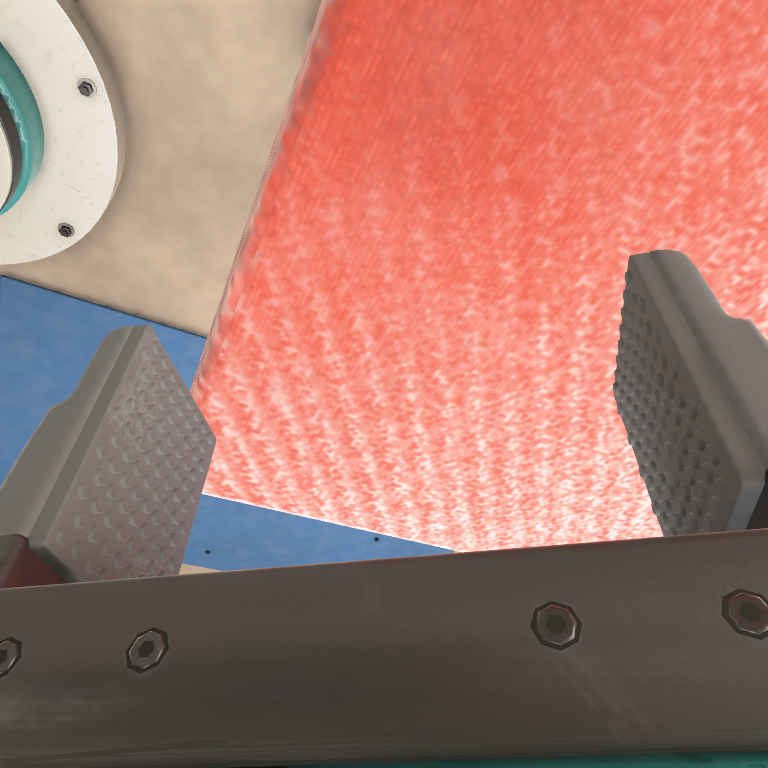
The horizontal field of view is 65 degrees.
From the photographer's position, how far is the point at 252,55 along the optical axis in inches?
33.85

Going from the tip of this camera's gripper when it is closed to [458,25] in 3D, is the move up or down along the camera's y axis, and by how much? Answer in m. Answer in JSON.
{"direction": "up", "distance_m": 0.099}

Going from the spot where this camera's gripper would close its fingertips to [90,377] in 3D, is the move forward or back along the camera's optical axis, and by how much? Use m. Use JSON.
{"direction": "back", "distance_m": 0.017}

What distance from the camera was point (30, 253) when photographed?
1.020 metres

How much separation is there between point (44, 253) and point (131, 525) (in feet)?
3.549

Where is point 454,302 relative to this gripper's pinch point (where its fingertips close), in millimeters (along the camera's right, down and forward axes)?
(27, -28, 114)

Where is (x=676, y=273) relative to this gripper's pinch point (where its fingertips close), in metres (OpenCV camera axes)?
(0.049, -0.014, -0.028)

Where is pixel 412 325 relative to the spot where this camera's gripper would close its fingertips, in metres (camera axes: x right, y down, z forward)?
(0.010, -0.019, 0.122)

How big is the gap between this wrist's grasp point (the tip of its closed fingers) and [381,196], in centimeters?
10.1

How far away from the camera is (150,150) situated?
95.0cm

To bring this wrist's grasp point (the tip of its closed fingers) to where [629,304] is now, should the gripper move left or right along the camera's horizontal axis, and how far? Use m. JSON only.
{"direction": "right", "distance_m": 0.045}

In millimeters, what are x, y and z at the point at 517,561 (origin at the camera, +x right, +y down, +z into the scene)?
(14, 19, 65)

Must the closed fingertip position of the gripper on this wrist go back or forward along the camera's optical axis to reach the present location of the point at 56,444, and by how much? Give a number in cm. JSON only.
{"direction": "back", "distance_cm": 3.0}

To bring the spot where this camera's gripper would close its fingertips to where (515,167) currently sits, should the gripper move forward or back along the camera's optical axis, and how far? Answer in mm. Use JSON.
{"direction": "forward", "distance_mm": 75}

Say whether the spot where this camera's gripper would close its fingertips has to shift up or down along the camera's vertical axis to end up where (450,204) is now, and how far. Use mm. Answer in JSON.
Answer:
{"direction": "up", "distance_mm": 59}

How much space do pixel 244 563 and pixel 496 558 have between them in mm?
1885

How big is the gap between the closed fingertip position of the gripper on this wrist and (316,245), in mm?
108

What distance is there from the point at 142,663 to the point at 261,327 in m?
0.196

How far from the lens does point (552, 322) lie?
25.4cm

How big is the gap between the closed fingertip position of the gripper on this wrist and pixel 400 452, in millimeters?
185
